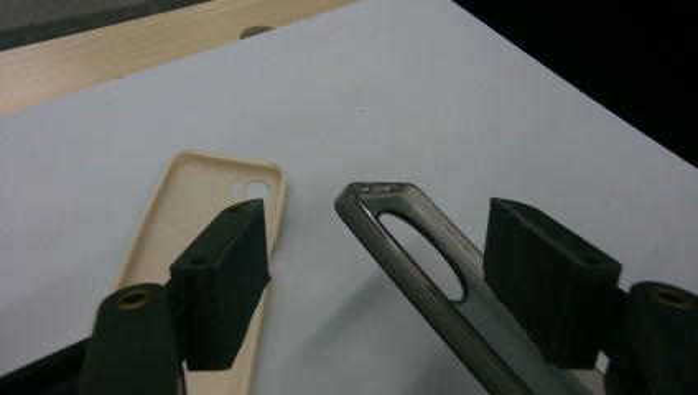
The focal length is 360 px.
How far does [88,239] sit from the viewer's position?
213 mm

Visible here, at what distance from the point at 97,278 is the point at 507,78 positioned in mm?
407

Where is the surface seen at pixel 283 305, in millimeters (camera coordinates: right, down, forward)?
(-39, 65, 216)

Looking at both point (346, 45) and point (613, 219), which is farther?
point (346, 45)

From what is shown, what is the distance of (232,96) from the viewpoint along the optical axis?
0.298 meters

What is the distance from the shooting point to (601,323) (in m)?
0.070

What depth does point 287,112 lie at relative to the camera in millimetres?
301

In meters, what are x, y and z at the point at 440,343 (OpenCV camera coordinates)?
(0.057, 0.091, 0.223)

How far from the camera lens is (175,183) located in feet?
0.798

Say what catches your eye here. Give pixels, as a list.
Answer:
- phone case [204, 214]
- grey case [412, 247]

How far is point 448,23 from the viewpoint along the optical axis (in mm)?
424

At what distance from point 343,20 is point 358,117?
14.5 cm

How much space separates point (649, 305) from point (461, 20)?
44.9cm

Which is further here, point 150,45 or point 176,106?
point 150,45

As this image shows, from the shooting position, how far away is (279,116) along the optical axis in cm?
29.7

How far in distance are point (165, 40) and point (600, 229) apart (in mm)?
433

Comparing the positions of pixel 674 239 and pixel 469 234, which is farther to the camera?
pixel 674 239

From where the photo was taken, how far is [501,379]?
0.115 metres
